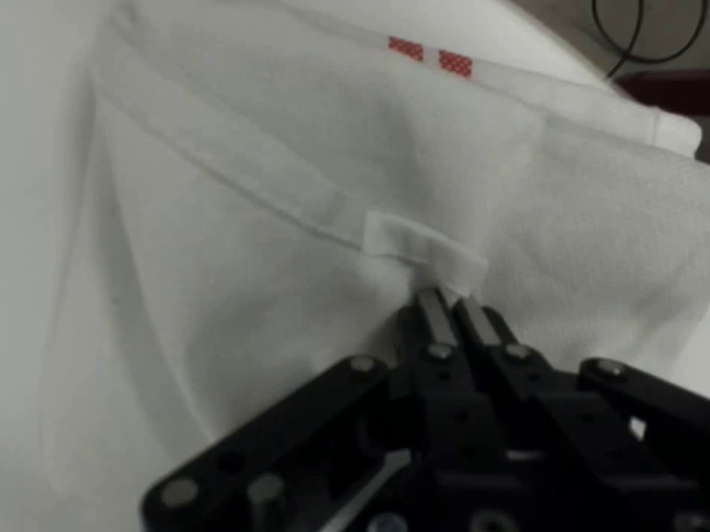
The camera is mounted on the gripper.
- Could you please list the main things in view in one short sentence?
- There is a white cloth with red marks on its edge, a black gripper, a white surface and a thin dark cable.
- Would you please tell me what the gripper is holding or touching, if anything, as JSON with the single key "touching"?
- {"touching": "white cloth"}
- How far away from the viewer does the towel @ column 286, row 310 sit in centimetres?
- About 16.4 centimetres.
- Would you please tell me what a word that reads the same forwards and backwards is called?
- It is called a palindrome.
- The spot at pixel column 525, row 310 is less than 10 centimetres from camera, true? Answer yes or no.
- no
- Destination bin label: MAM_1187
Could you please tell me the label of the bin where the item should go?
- MAM_1187
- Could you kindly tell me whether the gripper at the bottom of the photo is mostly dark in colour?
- Yes, it is.
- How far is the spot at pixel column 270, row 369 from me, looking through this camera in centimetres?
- Roughly 16.5 centimetres.
